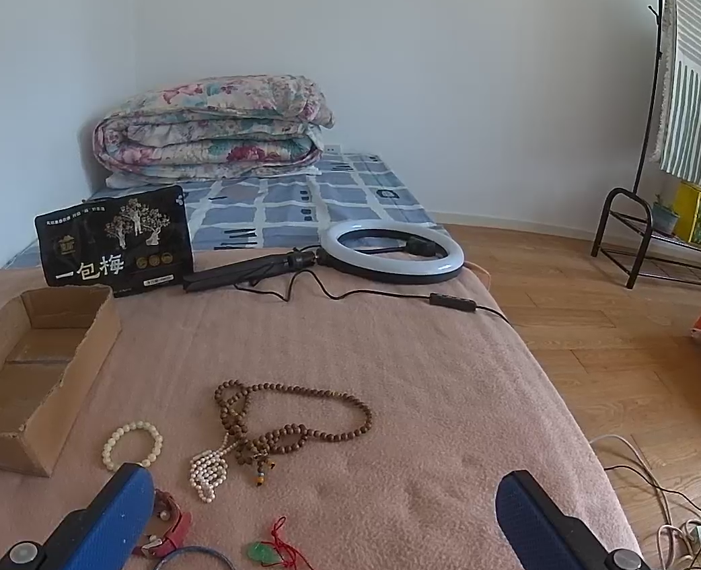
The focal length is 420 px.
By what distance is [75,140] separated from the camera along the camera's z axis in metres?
1.018

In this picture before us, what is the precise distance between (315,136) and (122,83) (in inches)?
33.08

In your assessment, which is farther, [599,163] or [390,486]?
[599,163]

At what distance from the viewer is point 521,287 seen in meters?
1.423

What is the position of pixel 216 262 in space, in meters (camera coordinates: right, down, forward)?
(-0.218, -0.041, 0.653)

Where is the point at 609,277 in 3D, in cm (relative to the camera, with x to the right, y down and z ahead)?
(116.8, -7.5, 160.7)

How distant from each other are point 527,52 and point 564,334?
1.304m

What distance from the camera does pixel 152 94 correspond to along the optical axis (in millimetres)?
1070

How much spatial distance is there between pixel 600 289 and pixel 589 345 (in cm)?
48.3

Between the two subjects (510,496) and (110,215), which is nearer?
(510,496)

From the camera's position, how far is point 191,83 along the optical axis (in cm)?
112.1

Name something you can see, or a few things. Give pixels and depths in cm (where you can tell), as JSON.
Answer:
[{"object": "empty open cardboard box", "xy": [15, 384], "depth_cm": 36.4}, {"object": "red-brown leather band", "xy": [167, 529]}, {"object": "white bead bracelet", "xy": [131, 446]}, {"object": "brown bead necklace", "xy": [298, 421]}, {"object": "small white pearl strand", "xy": [208, 473]}]

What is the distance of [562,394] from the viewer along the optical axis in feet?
3.042

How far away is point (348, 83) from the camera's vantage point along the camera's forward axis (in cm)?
159.3

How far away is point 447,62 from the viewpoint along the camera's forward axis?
1.588m

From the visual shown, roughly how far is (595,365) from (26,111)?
168.6 centimetres

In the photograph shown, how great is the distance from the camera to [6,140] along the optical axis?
68.0cm

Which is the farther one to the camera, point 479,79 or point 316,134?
point 479,79
